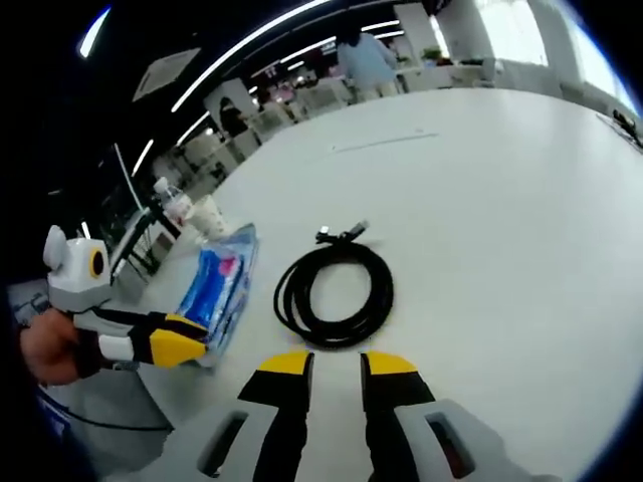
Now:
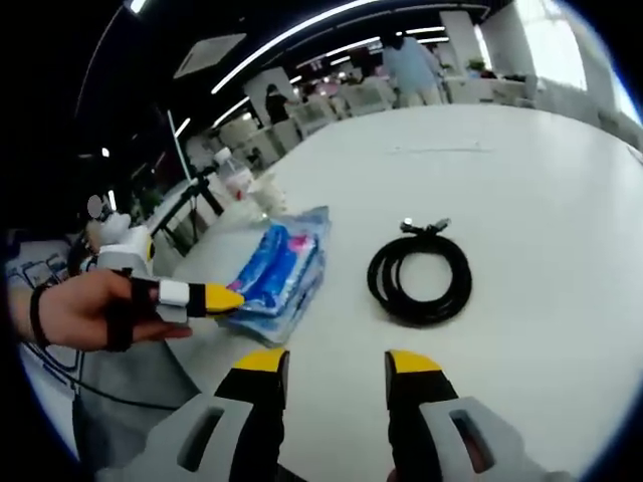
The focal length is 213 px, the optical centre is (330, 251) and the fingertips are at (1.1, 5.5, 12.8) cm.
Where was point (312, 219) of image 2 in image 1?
[240, 239]
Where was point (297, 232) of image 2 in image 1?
[226, 255]
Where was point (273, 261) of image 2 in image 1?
[204, 288]
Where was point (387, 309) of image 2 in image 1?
[298, 333]
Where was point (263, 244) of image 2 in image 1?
[199, 270]
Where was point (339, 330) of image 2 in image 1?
[258, 355]
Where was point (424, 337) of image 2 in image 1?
[341, 358]
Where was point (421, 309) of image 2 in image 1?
[334, 332]
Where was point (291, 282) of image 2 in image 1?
[219, 307]
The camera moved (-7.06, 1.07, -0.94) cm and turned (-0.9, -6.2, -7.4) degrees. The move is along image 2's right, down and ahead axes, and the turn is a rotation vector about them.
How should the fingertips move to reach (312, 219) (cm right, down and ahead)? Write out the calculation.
In image 1: (240, 239)
Lens distortion: too large to triangulate
Estimated depth ≈ 32.5 cm
Right of the camera = (x − centre x) × depth / focal length = (312 − 330) × 32.5 / 213 = -2.7 cm
Down from the camera = (y − centre y) × depth / focal length = (219 − 251) × 32.5 / 213 = -4.9 cm
Offset = (right, down, depth) − fingertips = (-2.7, -4.9, 32.5) − (1.1, 5.5, 12.8) = (-3.8, -10.4, 19.7) cm
Would the fingertips close on that exact spot? no
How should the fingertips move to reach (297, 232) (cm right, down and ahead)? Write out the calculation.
In image 1: (226, 255)
Lens distortion: too large to triangulate
Estimated depth ≈ 32.4 cm
Right of the camera = (x − centre x) × depth / focal length = (297 − 330) × 32.4 / 213 = -5.0 cm
Down from the camera = (y − centre y) × depth / focal length = (232 − 251) × 32.4 / 213 = -2.9 cm
Offset = (right, down, depth) − fingertips = (-5.0, -2.9, 32.4) − (1.1, 5.5, 12.8) = (-6.1, -8.4, 19.6) cm
Would the fingertips close on that exact spot? no
